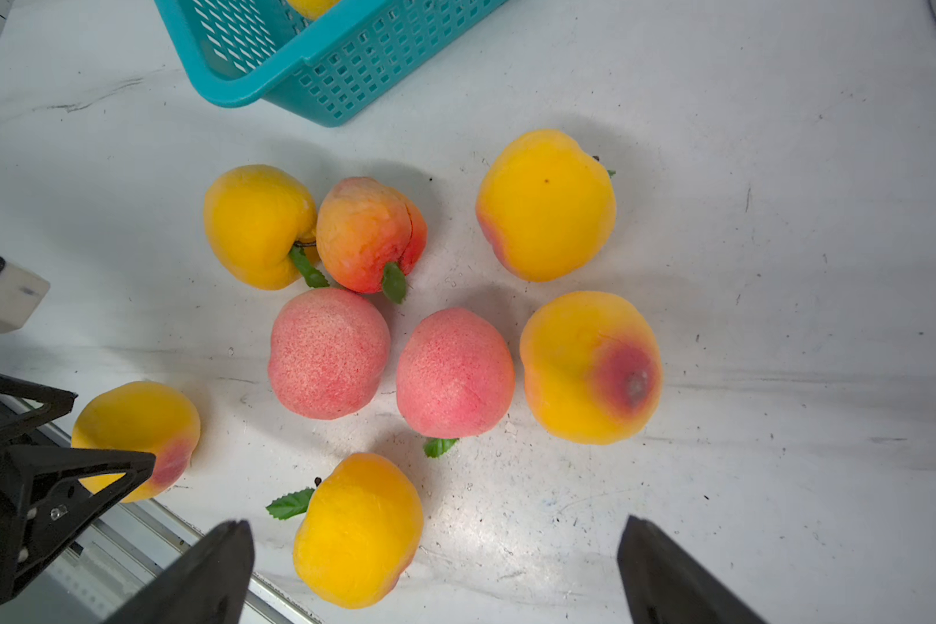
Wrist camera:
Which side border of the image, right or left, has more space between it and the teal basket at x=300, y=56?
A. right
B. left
A. right

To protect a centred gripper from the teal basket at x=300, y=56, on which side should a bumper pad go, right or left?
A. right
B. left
B. left

